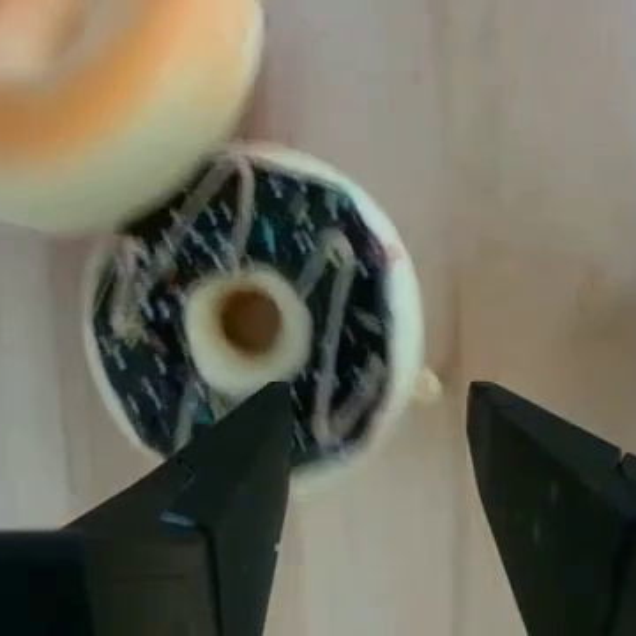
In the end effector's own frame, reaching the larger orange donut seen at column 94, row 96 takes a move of 5.6 cm left, 5.7 cm up and 1.7 cm forward.
